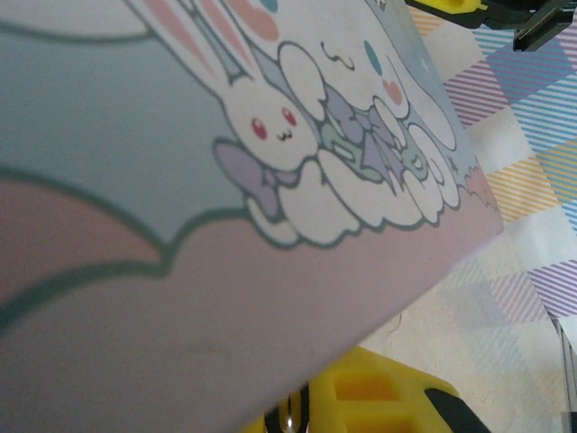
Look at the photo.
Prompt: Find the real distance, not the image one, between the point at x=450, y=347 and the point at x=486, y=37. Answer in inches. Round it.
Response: Around 22 in, point to point.

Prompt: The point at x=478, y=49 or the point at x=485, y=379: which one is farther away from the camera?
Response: I think the point at x=478, y=49.

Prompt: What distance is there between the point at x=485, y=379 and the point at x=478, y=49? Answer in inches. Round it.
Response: ~21 in

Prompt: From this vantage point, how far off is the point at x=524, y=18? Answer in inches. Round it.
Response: Around 6 in.

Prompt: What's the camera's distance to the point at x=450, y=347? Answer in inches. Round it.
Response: Estimated at 9 in.

